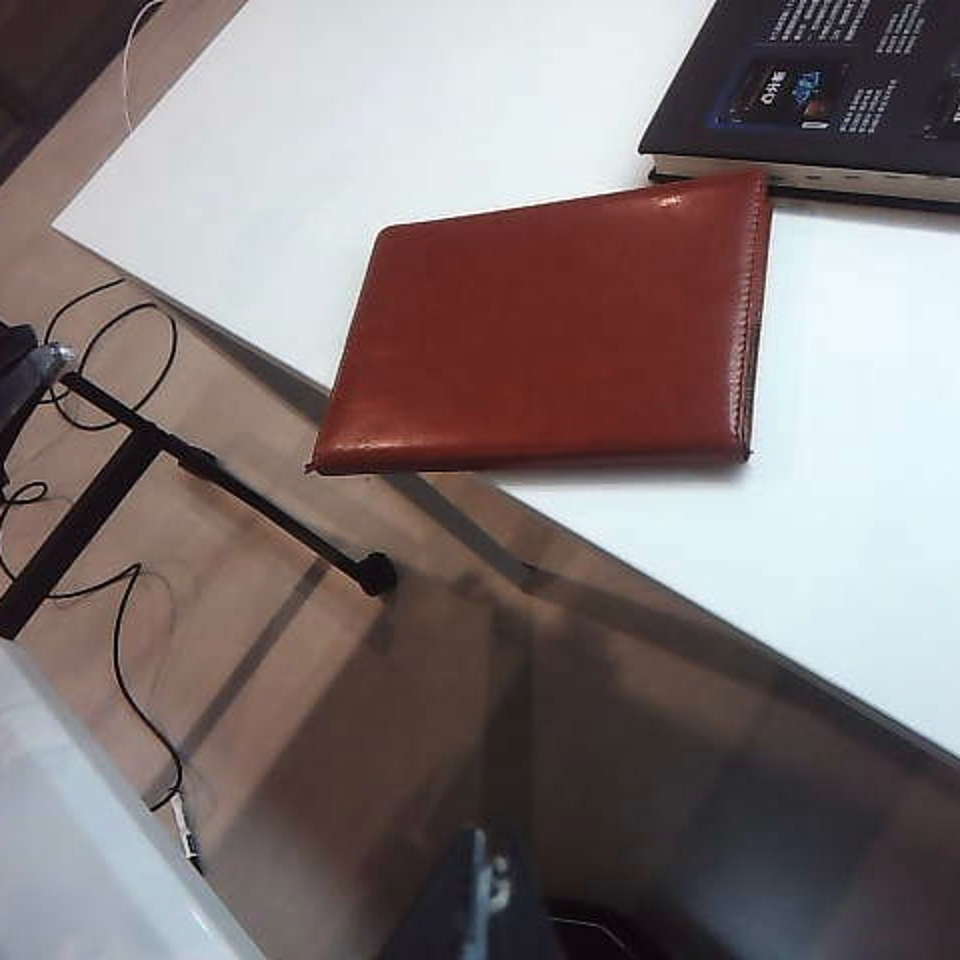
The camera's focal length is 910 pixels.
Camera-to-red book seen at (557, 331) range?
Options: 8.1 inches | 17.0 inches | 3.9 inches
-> 17.0 inches
